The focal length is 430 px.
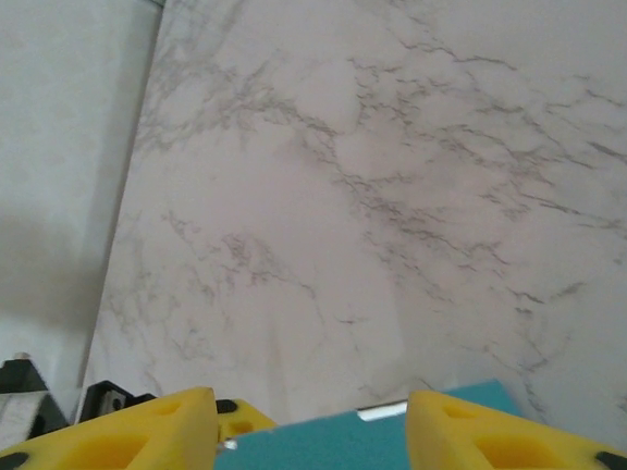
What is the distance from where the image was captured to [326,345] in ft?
0.902

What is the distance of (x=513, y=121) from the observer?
0.692ft

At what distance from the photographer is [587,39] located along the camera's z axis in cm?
19.3

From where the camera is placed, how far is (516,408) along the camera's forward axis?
18.7 cm

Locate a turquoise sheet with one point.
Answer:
(342, 459)

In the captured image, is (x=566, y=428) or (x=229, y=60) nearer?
(x=566, y=428)

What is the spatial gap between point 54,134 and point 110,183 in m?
0.099

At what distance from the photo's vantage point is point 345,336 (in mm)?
264

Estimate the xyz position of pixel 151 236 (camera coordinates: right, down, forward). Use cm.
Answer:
(-19.0, 0.2, 50.0)

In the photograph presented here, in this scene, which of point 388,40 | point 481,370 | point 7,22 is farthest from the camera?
point 7,22

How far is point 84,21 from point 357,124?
51.7 cm

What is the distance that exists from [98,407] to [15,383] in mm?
68

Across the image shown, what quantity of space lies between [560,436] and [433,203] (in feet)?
0.578

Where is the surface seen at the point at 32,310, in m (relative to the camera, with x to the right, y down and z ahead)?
(-0.403, 0.108, 0.601)

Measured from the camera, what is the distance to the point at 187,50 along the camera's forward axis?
1.677ft

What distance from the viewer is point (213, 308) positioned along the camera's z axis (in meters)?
0.377

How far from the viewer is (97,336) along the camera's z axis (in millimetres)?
580

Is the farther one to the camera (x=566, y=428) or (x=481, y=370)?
(x=481, y=370)
